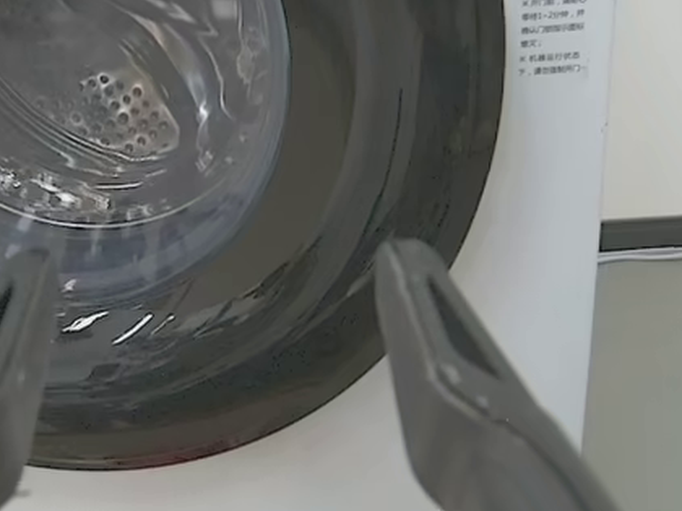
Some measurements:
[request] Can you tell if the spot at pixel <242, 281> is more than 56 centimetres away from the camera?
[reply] No
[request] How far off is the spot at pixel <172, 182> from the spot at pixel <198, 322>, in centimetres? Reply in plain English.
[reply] The distance is about 7.8 centimetres.
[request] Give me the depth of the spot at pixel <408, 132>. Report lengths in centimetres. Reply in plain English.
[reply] The spot at pixel <408, 132> sits about 36.4 centimetres away.
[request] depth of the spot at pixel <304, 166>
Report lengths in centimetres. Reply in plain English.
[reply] About 39.0 centimetres from the camera.
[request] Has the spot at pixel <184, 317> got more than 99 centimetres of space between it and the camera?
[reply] No
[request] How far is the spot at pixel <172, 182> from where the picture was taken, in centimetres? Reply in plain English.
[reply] Maybe 44.3 centimetres.
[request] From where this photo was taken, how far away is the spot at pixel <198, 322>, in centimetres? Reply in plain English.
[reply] 43.9 centimetres, roughly.
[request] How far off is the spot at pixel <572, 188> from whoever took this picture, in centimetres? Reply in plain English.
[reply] Estimated at 41.4 centimetres.
